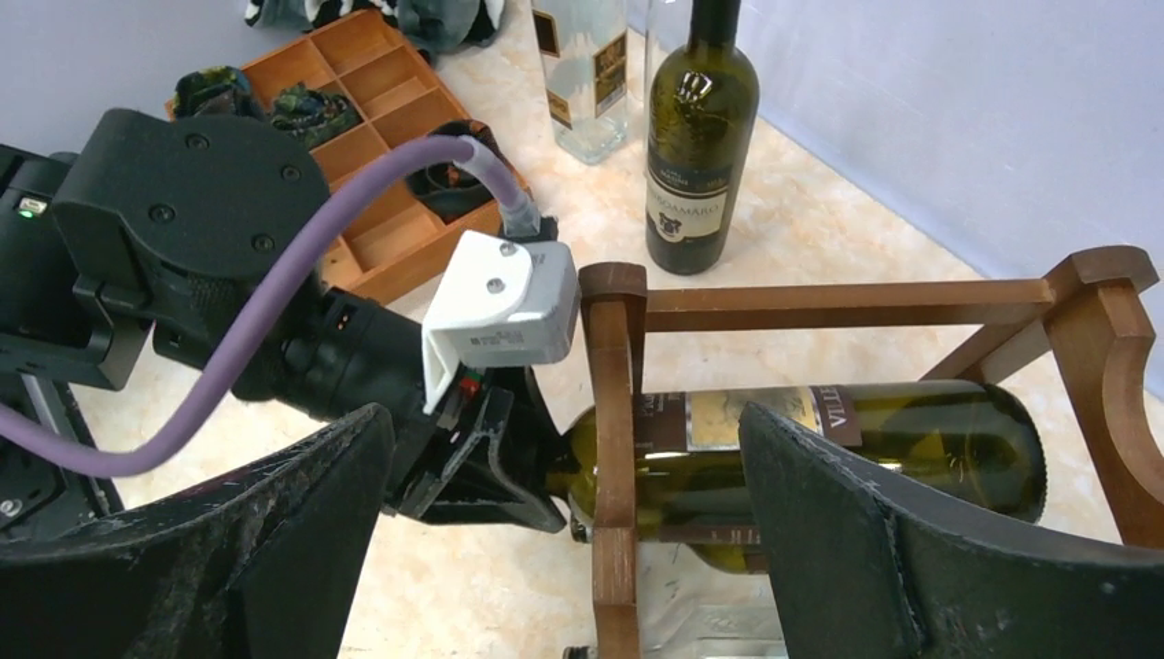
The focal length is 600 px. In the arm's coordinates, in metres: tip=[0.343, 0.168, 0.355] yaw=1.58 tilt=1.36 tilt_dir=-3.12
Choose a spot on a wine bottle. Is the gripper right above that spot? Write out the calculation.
Wine bottle: at (704, 88)
Spot straight below the gripper: (595, 570)
Offset right in the image ~ 0.077 m
Offset up in the image ~ 0.268 m
Image right, in the arm's axes = (cos(yaw), sin(yaw)) = (cos(1.58), sin(1.58)) = (-0.009, 1.000)
Image up, in the arm's axes = (-sin(yaw), cos(yaw)) = (-1.000, -0.009)
Move = offset right * image right + offset up * image up = 0.077 * (-0.009, 1.000) + 0.268 * (-1.000, -0.009) = (-0.269, 0.075) m
Target = tip + move = (0.343, 0.168) + (-0.269, 0.075) = (0.074, 0.243) m
Distance to move = sqrt((-0.269)**2 + 0.075**2) = 0.279 m
Lined up (within 0.02 m)? 0.279 >= 0.02, so no
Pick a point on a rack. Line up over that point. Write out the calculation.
Rack: at (1072, 315)
Spot straight below the gripper: (595, 570)
Offset right in the image ~ 0.214 m
Offset up in the image ~ 0.075 m
Image right, in the arm's axes = (cos(yaw), sin(yaw)) = (cos(1.58), sin(1.58)) = (-0.009, 1.000)
Image up, in the arm's axes = (-sin(yaw), cos(yaw)) = (-1.000, -0.009)
Move = offset right * image right + offset up * image up = 0.214 * (-0.009, 1.000) + 0.075 * (-1.000, -0.009) = (-0.077, 0.213) m
Target = tip + move = (0.343, 0.168) + (-0.077, 0.213) = (0.266, 0.381) m
Distance to move = sqrt((-0.077)**2 + 0.213**2) = 0.226 m
Lined up before moving (within 0.02 m)? 0.226 >= 0.02, so no
